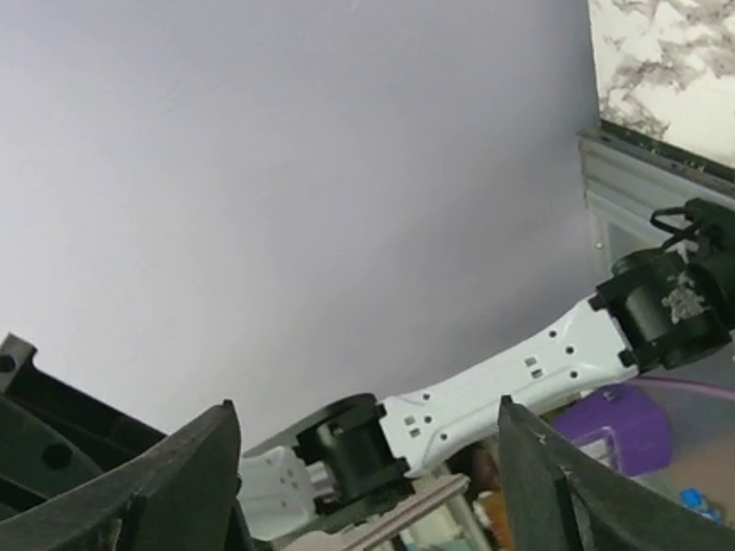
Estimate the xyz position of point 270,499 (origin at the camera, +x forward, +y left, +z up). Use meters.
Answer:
(0.482, 0.071, -0.165)

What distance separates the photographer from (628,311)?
1.575 ft

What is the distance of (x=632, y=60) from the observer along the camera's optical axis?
614 mm

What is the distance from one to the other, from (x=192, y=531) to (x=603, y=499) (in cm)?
6.8

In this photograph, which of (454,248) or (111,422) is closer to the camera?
(111,422)

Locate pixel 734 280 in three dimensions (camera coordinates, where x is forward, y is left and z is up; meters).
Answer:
(0.488, -0.275, -0.004)

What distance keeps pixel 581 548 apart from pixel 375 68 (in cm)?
63.7

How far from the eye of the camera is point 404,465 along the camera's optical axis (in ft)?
1.639

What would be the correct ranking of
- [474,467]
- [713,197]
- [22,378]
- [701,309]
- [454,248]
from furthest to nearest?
1. [474,467]
2. [454,248]
3. [713,197]
4. [701,309]
5. [22,378]

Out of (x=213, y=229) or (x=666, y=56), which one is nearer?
(x=666, y=56)

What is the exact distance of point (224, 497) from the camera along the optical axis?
13.2 cm

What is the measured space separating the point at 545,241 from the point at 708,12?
1.124ft

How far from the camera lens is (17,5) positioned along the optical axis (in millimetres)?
581

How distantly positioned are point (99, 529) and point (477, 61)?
2.231 ft

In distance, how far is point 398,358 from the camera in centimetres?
81.4

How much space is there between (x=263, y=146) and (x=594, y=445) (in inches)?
20.89

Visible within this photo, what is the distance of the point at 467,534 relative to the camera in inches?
94.49

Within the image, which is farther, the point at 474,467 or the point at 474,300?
the point at 474,467

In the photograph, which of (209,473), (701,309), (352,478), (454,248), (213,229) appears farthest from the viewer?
(454,248)

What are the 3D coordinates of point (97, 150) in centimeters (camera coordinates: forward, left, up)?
(63.9, 25.1, 11.6)

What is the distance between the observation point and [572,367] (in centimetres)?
48.1

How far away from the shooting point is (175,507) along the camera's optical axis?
0.338ft

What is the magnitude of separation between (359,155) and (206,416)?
591 millimetres
